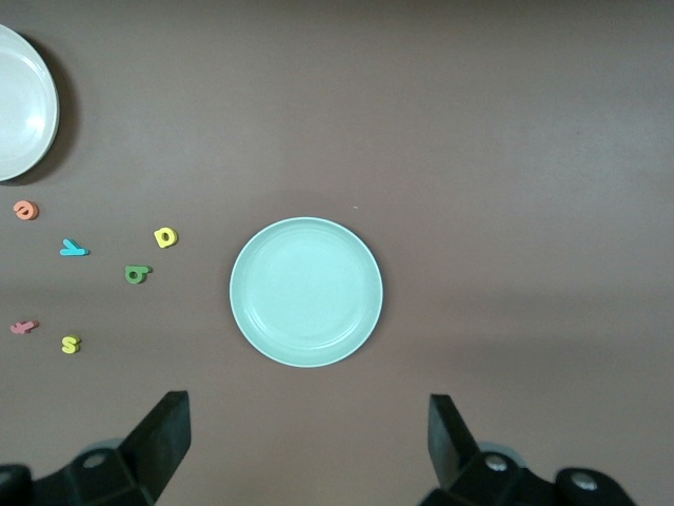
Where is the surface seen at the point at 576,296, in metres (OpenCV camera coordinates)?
(0.316, 0.056, 0.540)

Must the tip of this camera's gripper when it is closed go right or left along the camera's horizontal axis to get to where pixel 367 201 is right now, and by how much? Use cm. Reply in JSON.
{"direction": "right", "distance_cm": 4.7}

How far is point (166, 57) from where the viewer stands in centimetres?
52.2

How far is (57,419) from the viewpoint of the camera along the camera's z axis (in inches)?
23.27

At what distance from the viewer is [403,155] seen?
1.727 feet

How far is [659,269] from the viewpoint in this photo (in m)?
0.53

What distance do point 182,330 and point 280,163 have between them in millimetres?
268

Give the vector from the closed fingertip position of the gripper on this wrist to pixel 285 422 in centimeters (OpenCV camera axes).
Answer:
(-6.6, 17.8, 41.4)

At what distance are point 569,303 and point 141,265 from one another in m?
0.58

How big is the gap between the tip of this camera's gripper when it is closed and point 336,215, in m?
0.39

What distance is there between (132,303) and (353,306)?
0.31 meters

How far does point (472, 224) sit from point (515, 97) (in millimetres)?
168

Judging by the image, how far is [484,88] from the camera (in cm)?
51.3

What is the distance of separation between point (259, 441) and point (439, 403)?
20.40 inches

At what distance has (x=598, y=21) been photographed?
500 mm

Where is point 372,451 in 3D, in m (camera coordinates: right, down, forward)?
(0.046, 0.280, 0.578)

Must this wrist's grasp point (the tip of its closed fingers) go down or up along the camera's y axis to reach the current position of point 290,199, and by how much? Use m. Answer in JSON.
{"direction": "up", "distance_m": 0.132}

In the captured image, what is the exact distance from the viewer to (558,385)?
555mm

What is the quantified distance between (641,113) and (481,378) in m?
0.40

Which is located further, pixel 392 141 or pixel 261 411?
pixel 261 411

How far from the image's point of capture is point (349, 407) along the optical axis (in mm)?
571

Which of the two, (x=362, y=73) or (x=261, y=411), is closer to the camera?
(x=362, y=73)

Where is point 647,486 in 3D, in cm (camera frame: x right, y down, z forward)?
(43.1, 32.4, 56.8)

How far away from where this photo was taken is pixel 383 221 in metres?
0.54
